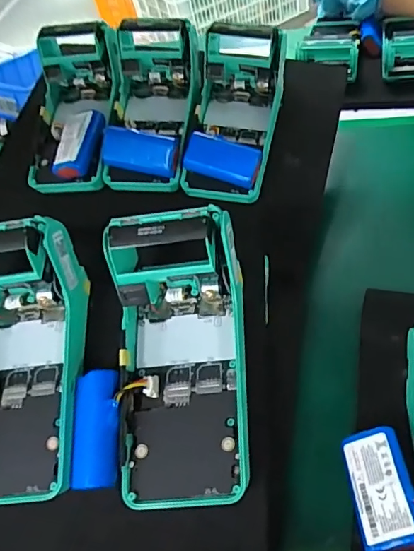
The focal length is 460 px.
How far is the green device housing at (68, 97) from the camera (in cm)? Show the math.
Edges: (81, 22), (70, 192)
Actual span ≈ 17.0 cm
Apparent span = √((81 - 70)² + (192 - 22)²) = 170 px
Distance from the camera = focal length × actual span / apparent span = 460 × 17.0 / 170 = 46.0 cm
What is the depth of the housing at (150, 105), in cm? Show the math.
Edges: (163, 18), (142, 192)
Actual span ≈ 17.3 cm
Apparent span = √((163 - 142)² + (192 - 18)²) = 175 px
Distance from the camera = focal length × actual span / apparent span = 460 × 17.3 / 175 = 45.5 cm
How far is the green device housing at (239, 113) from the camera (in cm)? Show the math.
Edges: (251, 25), (220, 201)
Actual span ≈ 17.1 cm
Apparent span = √((251 - 220)² + (201 - 25)²) = 179 px
Distance from the camera = focal length × actual span / apparent span = 460 × 17.1 / 179 = 43.9 cm
